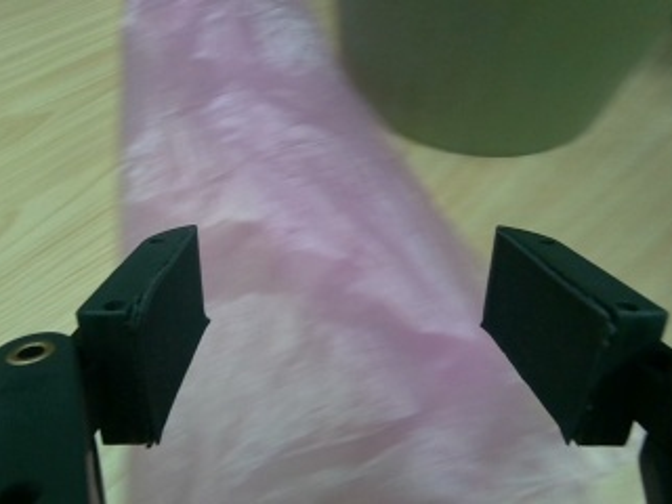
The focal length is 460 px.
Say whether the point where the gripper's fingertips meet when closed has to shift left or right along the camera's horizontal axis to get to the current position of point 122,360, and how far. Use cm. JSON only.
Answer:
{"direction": "left", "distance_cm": 3.7}

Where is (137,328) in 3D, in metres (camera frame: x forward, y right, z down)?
(0.070, -0.031, 0.012)

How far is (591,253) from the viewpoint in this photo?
21.5 cm

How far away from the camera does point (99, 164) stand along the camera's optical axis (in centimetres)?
23.9

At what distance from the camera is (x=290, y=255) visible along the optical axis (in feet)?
0.69

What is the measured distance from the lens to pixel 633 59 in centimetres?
22.8

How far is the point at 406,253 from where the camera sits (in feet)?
0.69

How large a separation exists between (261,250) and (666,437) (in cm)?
16.5

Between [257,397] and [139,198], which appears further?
[139,198]

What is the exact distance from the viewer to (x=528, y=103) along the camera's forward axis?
8.84 inches

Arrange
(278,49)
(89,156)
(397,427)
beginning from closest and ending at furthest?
(397,427) < (89,156) < (278,49)

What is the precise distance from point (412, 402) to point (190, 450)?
8.3 cm

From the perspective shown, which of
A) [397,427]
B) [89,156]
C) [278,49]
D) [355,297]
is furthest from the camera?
[278,49]

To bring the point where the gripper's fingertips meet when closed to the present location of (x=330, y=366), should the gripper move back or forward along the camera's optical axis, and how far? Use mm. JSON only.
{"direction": "forward", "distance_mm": 65}

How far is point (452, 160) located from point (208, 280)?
0.465ft

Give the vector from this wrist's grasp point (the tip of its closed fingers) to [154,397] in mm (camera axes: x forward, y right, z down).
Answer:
(-38, -34, 17)

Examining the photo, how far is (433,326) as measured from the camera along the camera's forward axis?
19.0 centimetres

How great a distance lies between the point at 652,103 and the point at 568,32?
126mm

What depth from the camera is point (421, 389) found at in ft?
0.57

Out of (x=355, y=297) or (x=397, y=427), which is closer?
(x=397, y=427)

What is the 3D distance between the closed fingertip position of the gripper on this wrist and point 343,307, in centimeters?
8.2

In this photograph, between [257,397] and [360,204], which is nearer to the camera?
[257,397]

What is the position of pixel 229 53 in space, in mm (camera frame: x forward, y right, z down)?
(303, -72, -134)

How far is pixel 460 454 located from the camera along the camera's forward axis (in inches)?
6.37

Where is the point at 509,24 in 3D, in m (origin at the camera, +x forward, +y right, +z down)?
(0.192, 0.071, -0.094)

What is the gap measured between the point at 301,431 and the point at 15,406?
12.1cm
